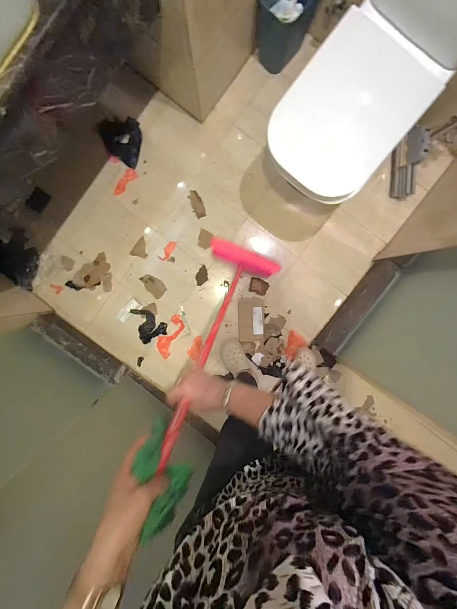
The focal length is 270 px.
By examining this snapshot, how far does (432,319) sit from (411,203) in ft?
2.163

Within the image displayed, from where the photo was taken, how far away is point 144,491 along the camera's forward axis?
13.85 inches

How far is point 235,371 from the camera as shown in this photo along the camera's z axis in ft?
3.970

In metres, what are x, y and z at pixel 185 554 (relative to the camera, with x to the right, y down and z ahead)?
(-0.040, 0.229, 0.243)

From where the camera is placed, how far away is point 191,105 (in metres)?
1.152

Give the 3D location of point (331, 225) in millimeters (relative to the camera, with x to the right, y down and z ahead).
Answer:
(471, -360, 1216)

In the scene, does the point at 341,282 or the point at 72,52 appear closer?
the point at 72,52

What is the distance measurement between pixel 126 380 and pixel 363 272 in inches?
47.15

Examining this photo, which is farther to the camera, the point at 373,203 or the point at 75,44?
the point at 373,203

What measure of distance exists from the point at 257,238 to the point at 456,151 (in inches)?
36.70

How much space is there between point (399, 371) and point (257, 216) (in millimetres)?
873

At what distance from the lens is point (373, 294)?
1127mm

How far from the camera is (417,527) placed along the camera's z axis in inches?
7.19

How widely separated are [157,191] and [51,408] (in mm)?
978

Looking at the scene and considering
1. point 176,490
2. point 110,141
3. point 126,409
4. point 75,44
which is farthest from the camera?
point 110,141

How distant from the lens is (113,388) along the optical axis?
115.4cm

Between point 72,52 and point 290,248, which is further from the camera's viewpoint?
point 290,248

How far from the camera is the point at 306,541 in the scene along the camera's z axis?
20.6cm

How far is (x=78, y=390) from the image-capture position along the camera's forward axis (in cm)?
105.9

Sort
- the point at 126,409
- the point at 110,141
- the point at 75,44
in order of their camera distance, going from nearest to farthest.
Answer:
the point at 75,44, the point at 126,409, the point at 110,141

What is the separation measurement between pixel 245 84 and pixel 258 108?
12.6cm

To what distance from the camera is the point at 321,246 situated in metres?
1.233

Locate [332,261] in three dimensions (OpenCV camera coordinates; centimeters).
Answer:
(48.3, -20.1, 123.8)
